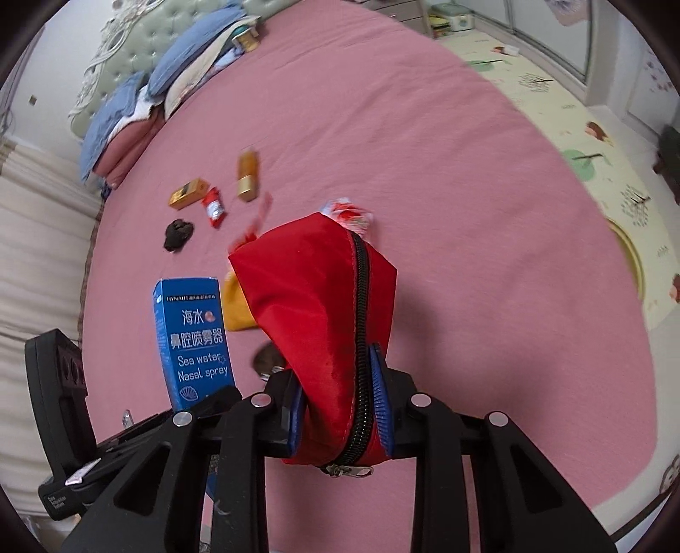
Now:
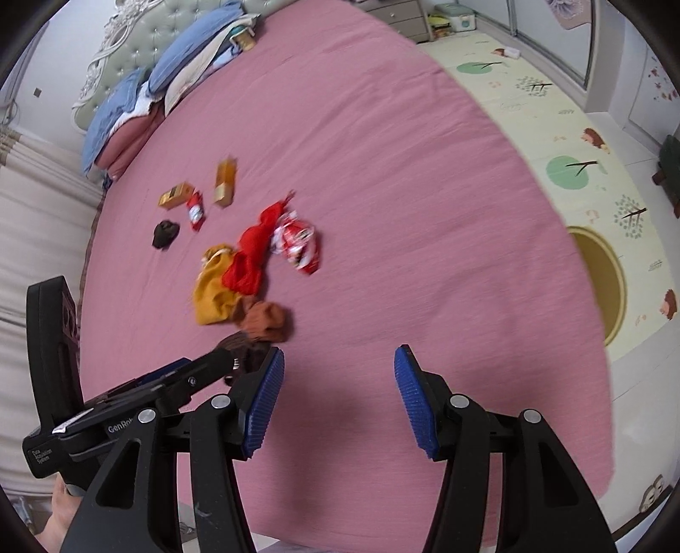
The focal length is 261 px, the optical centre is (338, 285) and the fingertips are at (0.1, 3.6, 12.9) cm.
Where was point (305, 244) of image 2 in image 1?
[364, 230]
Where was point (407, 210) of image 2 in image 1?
[467, 194]
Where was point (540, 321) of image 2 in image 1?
[597, 302]
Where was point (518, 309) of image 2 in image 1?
[577, 292]
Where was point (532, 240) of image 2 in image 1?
[580, 224]
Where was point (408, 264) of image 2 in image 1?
[476, 249]
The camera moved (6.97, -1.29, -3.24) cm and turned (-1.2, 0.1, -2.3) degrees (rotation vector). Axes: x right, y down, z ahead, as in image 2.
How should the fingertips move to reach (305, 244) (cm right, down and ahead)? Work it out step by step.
Match in image 1: (364, 230)
Lens distortion: small
With the camera's turn undone = (364, 230) rotated by (1.2, -0.1, 2.3) degrees = (366, 225)
Shift in x = 366 - 305 = 61 px
Pixels from centre = 366 - 338 = 28 px
Depth = (focal length * move right - pixels from centre * move ahead) / shift = (261 * 6.97 - 28 * (-3.24)) / 61 = (1819.17 - (-90.72)) / 61 = 1909.89 / 61 = 31.3 cm
Right of the camera = (x - centre x) * depth / focal length = (305 - 338) * 31.3 / 261 = -4.0 cm
Down from the camera = (y - centre y) * depth / focal length = (244 - 285) * 31.3 / 261 = -4.9 cm
From the fingertips = (right, down, depth) - fingertips = (-4.0, -4.9, 31.3) - (0.1, 3.6, 12.9) = (-4.1, -8.5, 18.4) cm
Would closing now pinch that exact spot? no
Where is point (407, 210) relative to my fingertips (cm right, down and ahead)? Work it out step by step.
Match in image 1: (467, 194)
Lens distortion: too large to triangulate
Depth by eye ≈ 29.8 cm
Right of the camera ≈ 8.4 cm
Down from the camera ≈ -9.1 cm
From the fingertips = (right, down, depth) - fingertips = (8.4, -9.1, 29.8) - (0.1, 3.6, 12.9) = (8.3, -12.7, 16.9) cm
Would closing now pinch that exact spot? no
